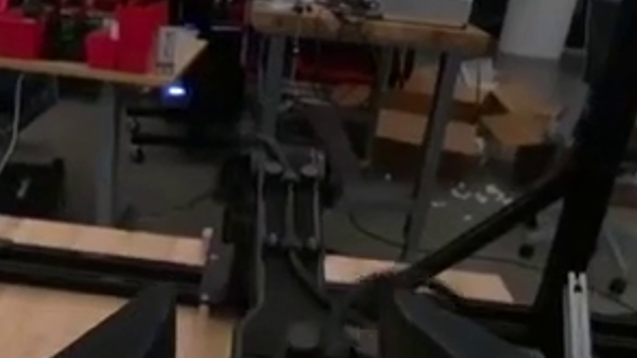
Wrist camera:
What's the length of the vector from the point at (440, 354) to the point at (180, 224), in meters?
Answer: 2.87
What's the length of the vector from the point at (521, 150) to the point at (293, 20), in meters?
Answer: 2.03
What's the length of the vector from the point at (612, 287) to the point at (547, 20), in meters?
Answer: 2.90
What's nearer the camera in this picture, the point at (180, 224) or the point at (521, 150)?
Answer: point at (180, 224)
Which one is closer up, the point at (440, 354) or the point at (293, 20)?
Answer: point at (440, 354)
